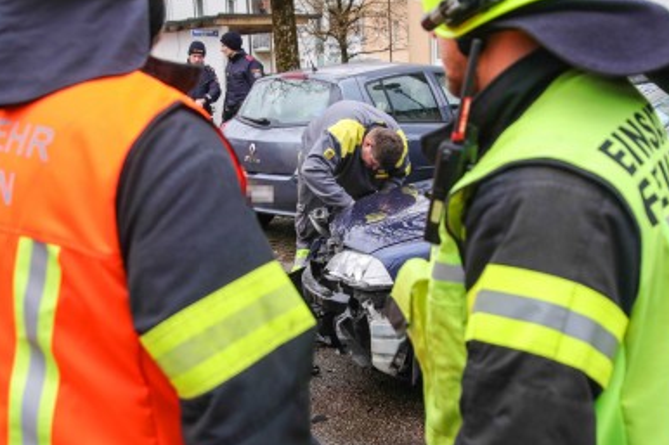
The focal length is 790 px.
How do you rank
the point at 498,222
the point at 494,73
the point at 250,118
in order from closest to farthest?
the point at 498,222, the point at 494,73, the point at 250,118

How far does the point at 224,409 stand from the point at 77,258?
32cm

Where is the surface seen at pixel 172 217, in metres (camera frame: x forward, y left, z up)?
(1.17, 0.24, 0.01)

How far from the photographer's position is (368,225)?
446 centimetres

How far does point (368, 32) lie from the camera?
110 feet

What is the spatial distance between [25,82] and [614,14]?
92 cm

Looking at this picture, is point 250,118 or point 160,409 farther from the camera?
point 250,118

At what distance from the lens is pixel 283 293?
4.14 ft

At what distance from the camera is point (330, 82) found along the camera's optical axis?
25.9 feet

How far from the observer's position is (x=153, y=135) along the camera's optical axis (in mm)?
1205

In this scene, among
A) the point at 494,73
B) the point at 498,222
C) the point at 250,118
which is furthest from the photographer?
the point at 250,118

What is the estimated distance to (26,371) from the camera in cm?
126

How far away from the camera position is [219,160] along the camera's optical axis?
1.24 metres

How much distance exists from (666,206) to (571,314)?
293 mm

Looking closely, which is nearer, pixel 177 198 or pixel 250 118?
pixel 177 198

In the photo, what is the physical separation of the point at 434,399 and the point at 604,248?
45 centimetres

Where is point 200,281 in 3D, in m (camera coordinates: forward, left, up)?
(1.18, 0.20, -0.09)

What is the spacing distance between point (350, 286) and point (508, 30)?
2.92 m

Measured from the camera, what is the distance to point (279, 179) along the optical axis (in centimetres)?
759

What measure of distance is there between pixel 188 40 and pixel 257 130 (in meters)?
15.3

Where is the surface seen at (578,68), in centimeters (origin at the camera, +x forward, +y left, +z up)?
(118, -37, 23)

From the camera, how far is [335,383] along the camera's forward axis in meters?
4.70
